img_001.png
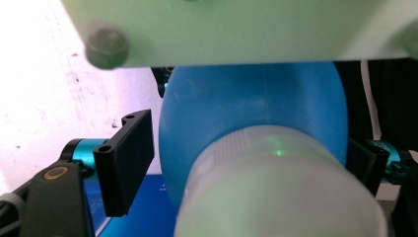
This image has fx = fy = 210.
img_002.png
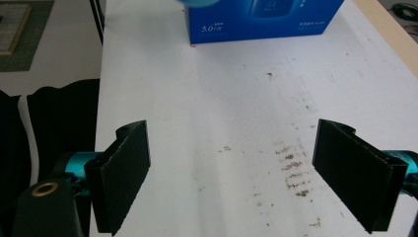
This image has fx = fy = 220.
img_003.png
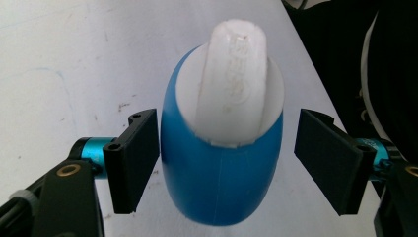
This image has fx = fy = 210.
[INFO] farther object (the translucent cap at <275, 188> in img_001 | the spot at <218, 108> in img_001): the spot at <218, 108> in img_001
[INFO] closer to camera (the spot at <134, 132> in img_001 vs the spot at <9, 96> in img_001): the spot at <134, 132> in img_001
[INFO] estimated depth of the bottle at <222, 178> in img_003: 10.9 centimeters
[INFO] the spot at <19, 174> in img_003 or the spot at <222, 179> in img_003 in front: the spot at <222, 179> in img_003
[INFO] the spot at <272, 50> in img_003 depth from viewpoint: 27.4 centimeters
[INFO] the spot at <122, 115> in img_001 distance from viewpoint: 29.3 centimeters
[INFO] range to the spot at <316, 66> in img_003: 40.4 centimeters
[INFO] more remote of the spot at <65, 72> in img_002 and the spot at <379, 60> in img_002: the spot at <65, 72> in img_002
